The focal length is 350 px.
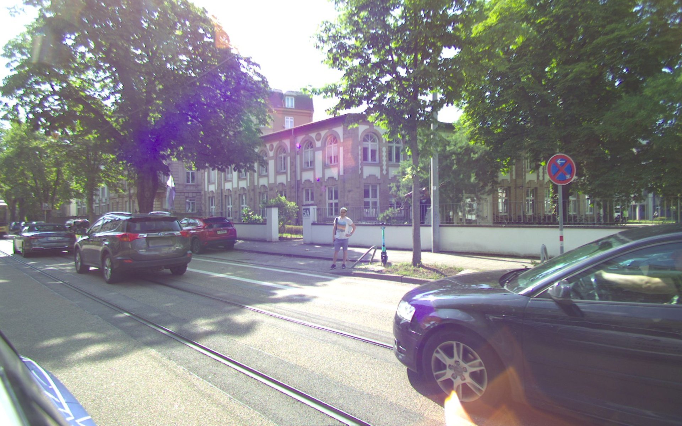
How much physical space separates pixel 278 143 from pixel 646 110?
22566 millimetres

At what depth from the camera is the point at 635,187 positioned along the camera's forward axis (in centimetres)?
1754

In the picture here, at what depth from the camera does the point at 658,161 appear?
14593 millimetres

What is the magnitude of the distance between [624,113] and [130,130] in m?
23.3

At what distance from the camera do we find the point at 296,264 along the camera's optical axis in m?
11.9

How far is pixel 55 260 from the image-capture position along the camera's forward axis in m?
14.0

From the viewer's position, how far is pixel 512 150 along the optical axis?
60.8 ft

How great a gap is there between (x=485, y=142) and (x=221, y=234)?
14207 millimetres

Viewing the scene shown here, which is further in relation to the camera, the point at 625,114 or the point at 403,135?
the point at 625,114

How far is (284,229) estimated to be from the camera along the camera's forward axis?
823 inches

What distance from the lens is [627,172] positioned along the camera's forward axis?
51.1 feet

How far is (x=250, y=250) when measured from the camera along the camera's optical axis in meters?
16.3

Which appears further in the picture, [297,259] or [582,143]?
[582,143]

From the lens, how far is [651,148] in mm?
15559

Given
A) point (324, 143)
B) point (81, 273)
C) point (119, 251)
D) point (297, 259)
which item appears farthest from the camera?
point (324, 143)

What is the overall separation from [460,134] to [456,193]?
10.6 feet

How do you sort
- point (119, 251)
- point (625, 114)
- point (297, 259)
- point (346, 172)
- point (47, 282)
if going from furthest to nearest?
point (346, 172), point (625, 114), point (297, 259), point (47, 282), point (119, 251)

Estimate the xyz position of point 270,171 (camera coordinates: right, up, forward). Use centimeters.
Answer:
(-542, 321, 2951)

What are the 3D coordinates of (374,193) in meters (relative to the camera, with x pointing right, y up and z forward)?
(2.80, 1.26, 25.28)

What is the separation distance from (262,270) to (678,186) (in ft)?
54.5

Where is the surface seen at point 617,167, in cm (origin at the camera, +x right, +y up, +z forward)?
(1259, 191, 1585)

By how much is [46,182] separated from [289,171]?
3034 centimetres

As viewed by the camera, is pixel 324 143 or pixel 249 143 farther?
pixel 324 143
